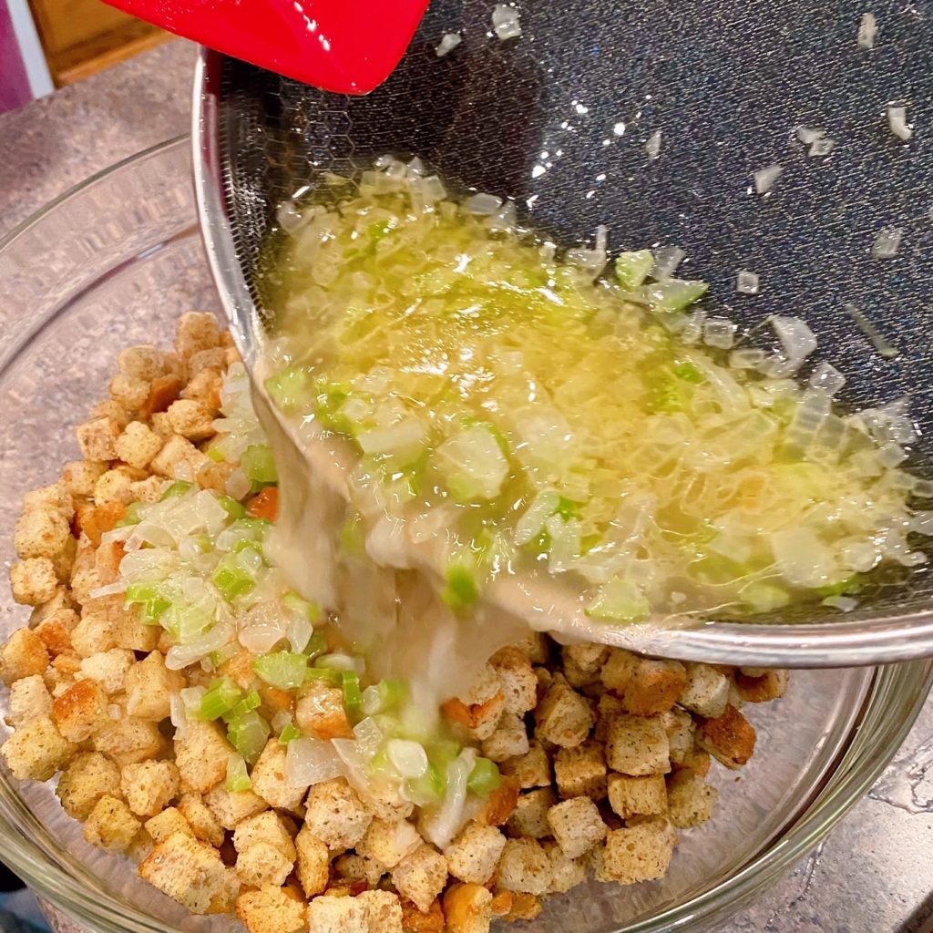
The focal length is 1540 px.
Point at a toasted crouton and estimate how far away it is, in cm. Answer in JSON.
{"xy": [191, 876], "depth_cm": 34.9}
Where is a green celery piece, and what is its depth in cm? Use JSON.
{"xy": [619, 603], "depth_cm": 29.7}
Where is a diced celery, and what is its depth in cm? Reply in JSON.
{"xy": [674, 294], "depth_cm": 33.9}
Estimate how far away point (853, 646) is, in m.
0.284
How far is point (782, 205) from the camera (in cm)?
33.5
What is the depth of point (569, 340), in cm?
32.6
